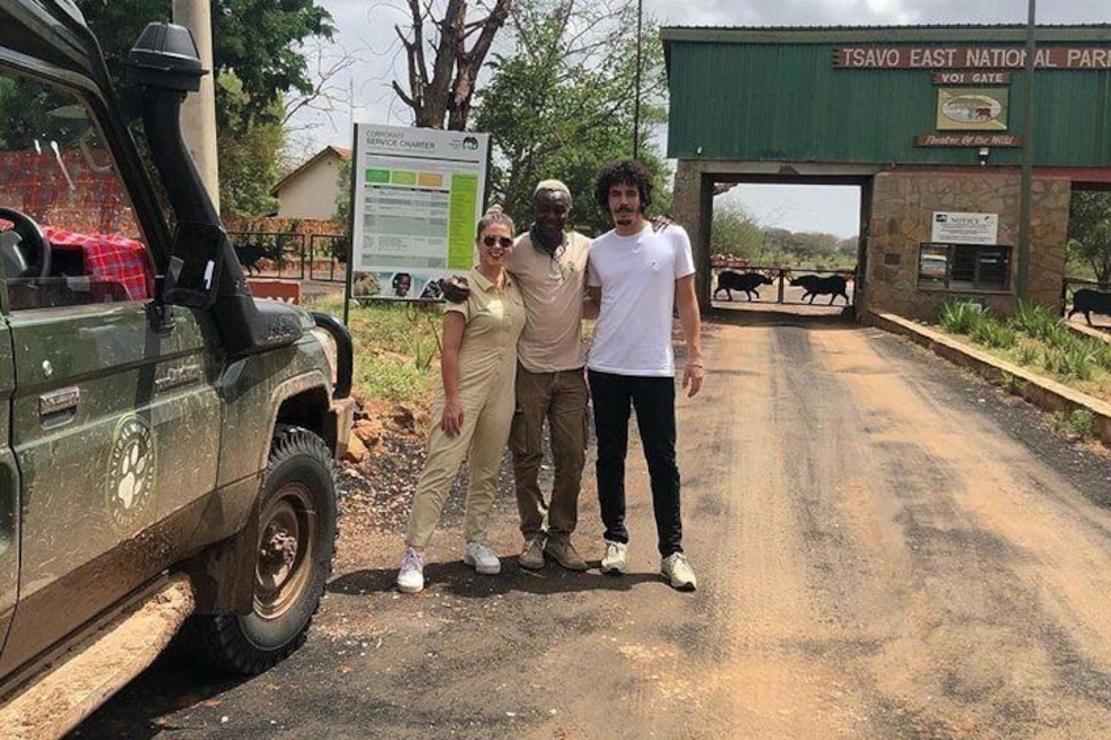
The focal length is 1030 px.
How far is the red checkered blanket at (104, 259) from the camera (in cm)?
296.7
